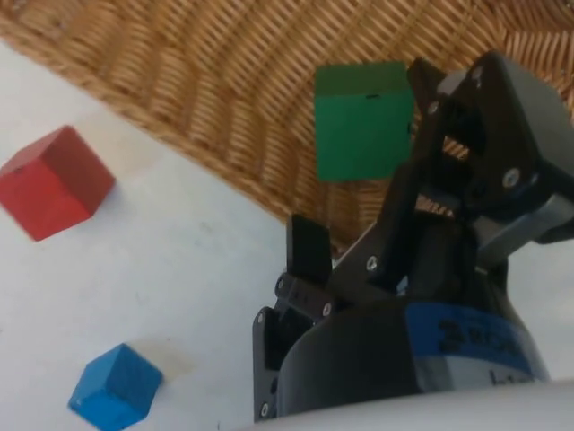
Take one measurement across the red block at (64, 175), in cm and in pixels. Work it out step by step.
Physical size ≈ 6.6 cm
Opposite edges: (13, 218), (93, 152)
Apparent size = sqrt((93 - 13)^2 + (218 - 152)^2) = 104 px
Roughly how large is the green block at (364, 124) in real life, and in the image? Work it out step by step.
Physical size ≈ 6.4 cm
Opposite edges: (362, 65), (366, 178)
Apparent size = sqrt((366 - 362)^2 + (178 - 65)^2) = 113 px
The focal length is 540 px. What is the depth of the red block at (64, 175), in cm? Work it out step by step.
Depth = focal length * physical size / apparent size = 540 * 6.6 / 104 = 34.3 cm
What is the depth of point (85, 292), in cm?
45.6
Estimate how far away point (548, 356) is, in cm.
46.2
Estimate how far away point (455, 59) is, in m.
0.314
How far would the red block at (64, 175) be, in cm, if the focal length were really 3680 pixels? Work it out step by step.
Depth = focal length * physical size / apparent size = 3680 * 6.6 / 104 = 233.5 cm
